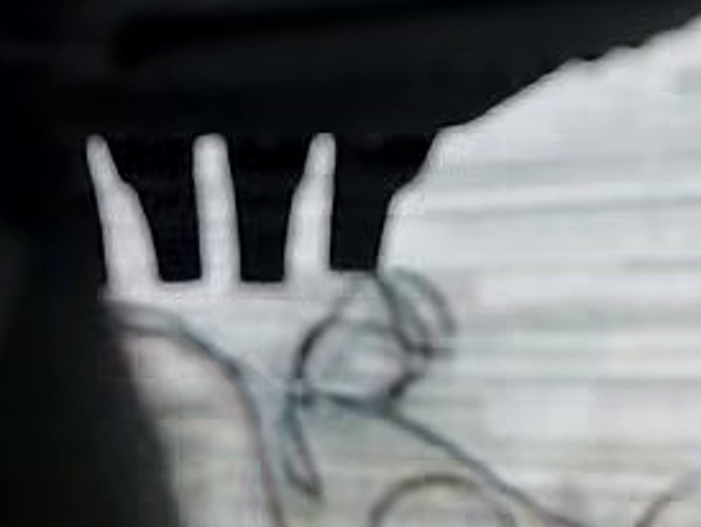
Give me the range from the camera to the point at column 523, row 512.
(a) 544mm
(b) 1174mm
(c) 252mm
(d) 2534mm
a

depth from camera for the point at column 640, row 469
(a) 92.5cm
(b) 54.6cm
b

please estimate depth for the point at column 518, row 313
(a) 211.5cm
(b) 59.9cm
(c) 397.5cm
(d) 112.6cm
b

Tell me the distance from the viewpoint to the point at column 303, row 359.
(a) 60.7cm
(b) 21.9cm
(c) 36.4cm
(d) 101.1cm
a

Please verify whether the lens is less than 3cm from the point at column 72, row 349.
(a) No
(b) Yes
a

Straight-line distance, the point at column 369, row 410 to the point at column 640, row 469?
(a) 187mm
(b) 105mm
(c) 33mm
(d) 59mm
a

